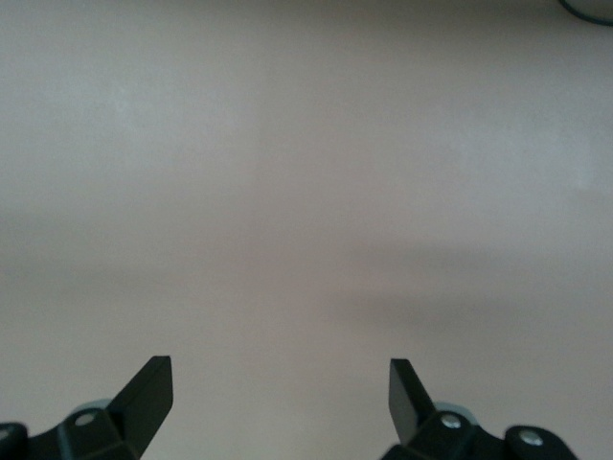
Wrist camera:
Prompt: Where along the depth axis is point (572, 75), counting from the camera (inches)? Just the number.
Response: 20.6

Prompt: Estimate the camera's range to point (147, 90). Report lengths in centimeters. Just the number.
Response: 51.2

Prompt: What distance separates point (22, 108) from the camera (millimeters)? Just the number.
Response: 512

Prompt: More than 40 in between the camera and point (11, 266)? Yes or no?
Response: No

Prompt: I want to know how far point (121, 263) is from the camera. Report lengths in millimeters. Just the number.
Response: 551

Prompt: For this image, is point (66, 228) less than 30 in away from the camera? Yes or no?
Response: Yes

